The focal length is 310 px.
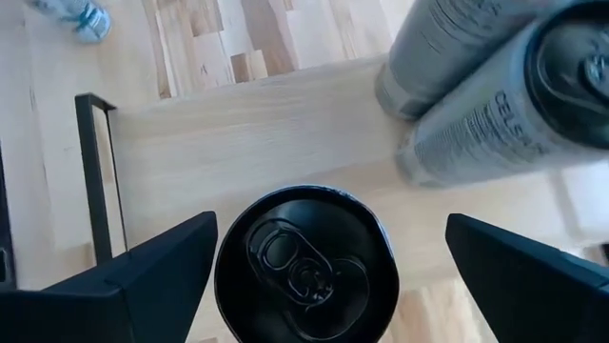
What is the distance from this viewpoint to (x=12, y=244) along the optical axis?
38.2cm

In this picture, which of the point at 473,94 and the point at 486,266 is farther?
the point at 473,94

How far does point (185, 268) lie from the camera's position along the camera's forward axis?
8.2 centimetres

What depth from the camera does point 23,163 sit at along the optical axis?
0.397 m

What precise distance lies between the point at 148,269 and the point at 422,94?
18.9cm

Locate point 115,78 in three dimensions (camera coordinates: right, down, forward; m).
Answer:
(-0.265, -0.126, 0.414)

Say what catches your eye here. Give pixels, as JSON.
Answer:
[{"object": "dark-topped can", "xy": [304, 265]}]

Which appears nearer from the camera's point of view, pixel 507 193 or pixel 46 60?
pixel 507 193

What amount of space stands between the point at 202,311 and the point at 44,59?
16.55 inches

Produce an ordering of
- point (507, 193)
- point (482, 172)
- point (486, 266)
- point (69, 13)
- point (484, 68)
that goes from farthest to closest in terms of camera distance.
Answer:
point (69, 13), point (507, 193), point (482, 172), point (484, 68), point (486, 266)

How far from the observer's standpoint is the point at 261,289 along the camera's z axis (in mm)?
105

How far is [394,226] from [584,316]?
0.192 m

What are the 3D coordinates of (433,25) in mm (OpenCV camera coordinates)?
(59, -71, 148)

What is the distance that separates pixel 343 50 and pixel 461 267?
381 millimetres

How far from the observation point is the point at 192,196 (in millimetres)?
251

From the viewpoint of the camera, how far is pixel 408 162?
0.724ft

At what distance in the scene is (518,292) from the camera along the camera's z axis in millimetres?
76

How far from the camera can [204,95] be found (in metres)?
0.261
